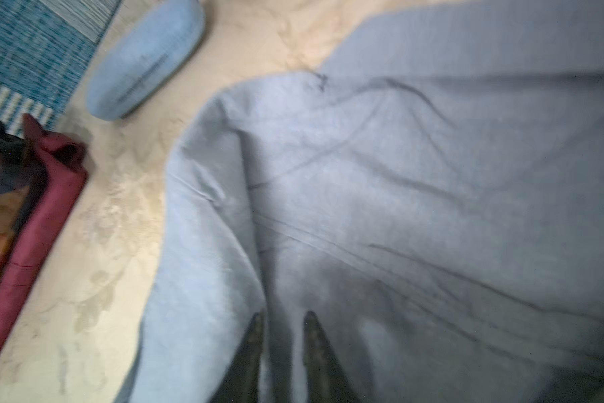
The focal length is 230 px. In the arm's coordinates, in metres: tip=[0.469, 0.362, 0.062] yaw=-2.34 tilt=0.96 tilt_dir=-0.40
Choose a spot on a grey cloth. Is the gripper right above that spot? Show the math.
Grey cloth: pixel (383, 191)
Where the gripper would land: (298, 325)
Offset right in the image ≈ 0.048 m
Offset up in the image ≈ 0.053 m
Image right, in the arm's axes = (cos(yaw), sin(yaw)) = (cos(-2.34), sin(-2.34)) = (-0.696, -0.718)
Image up, in the arm's axes = (-sin(yaw), cos(yaw)) = (0.718, -0.696)
Move = offset right · image right + offset up · image up = 0.048 · (-0.696, -0.718) + 0.053 · (0.718, -0.696) = (0.005, -0.071) m
New position = tip + move = (0.469, 0.362) + (0.005, -0.071) = (0.474, 0.291) m
Length of the move = √(0.005² + (-0.071)²) = 0.071 m
Lined up (within 0.02 m)? 0.071 ≥ 0.02, so no
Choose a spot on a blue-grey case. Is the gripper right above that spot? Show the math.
Blue-grey case: pixel (146, 59)
Where the gripper would land: (298, 325)
Offset right in the image ≈ -0.128 m
Offset up in the image ≈ 0.202 m
Image right, in the arm's axes = (cos(yaw), sin(yaw)) = (cos(-2.34), sin(-2.34)) = (-0.696, -0.718)
Image up, in the arm's axes = (-sin(yaw), cos(yaw)) = (0.718, -0.696)
Move = offset right · image right + offset up · image up = -0.128 · (-0.696, -0.718) + 0.202 · (0.718, -0.696) = (0.234, -0.049) m
New position = tip + move = (0.469, 0.362) + (0.234, -0.049) = (0.703, 0.313) m
Length of the move = √(0.234² + (-0.049)²) = 0.239 m
Lined up (within 0.02 m)? 0.239 ≥ 0.02, so no
